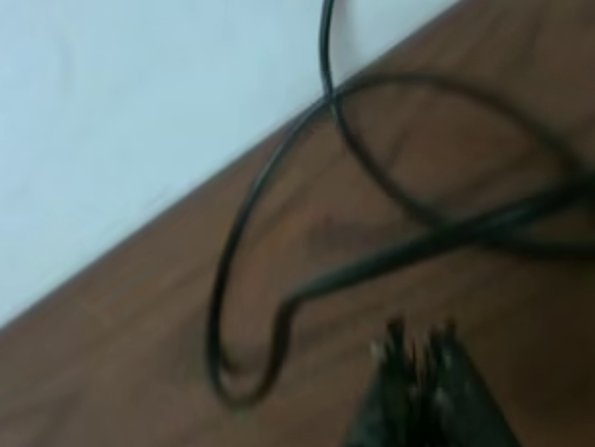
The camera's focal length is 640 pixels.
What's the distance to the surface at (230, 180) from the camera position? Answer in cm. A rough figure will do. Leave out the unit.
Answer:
33
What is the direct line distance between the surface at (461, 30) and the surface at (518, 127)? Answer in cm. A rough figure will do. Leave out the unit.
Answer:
7
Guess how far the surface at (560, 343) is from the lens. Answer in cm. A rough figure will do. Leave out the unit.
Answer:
21
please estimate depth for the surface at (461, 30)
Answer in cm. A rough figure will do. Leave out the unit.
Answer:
31
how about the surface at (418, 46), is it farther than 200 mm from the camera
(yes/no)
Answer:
Yes
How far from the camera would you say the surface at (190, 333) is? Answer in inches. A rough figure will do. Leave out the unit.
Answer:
12
